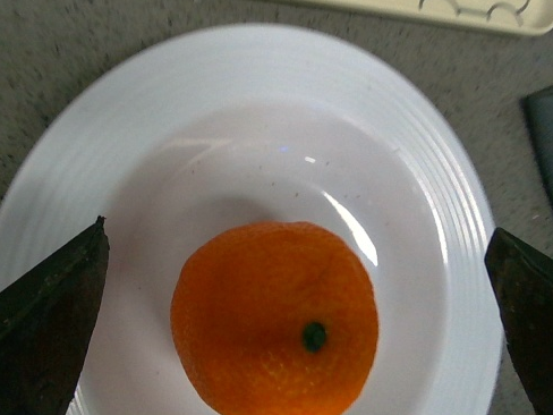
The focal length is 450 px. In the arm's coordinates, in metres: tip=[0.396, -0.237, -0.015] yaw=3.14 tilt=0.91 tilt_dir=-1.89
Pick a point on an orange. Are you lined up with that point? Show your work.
Orange: at (274, 322)
Where the gripper would land if lowered vertically: (227, 261)
Error right in the picture: about 0.010 m
Error up in the picture: about -0.018 m
Picture right, in the arm's axes = (cos(yaw), sin(yaw)) = (cos(3.14), sin(3.14)) = (-1.000, 0.002)
Picture up, in the arm's axes = (-sin(yaw), cos(yaw)) = (-0.002, -1.000)
Move = error right * picture right + error up * picture up = 0.010 * (-1.000, 0.002) + (-0.018) * (-0.002, -1.000) = (-0.010, 0.018) m
New position = tip + move = (0.396, -0.237) + (-0.010, 0.018) = (0.386, -0.219) m
Distance to move = sqrt((-0.010)^2 + 0.018^2) = 0.021 m
Lined up (within 0.02 m)? 0.021 >= 0.02, so no
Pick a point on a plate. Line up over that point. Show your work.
Plate: at (433, 177)
Where the gripper would land if lowered vertically: (227, 261)
Error right in the picture: about 0.104 m
Error up in the picture: about 0.044 m
Picture right, in the arm's axes = (cos(yaw), sin(yaw)) = (cos(3.14), sin(3.14)) = (-1.000, 0.002)
Picture up, in the arm's axes = (-sin(yaw), cos(yaw)) = (-0.002, -1.000)
Move = error right * picture right + error up * picture up = 0.104 * (-1.000, 0.002) + 0.044 * (-0.002, -1.000) = (-0.104, -0.044) m
New position = tip + move = (0.396, -0.237) + (-0.104, -0.044) = (0.292, -0.281) m
Distance to move = sqrt((-0.104)^2 + (-0.044)^2) = 0.113 m
Already lined up (within 0.02 m)? 0.113 >= 0.02, so no
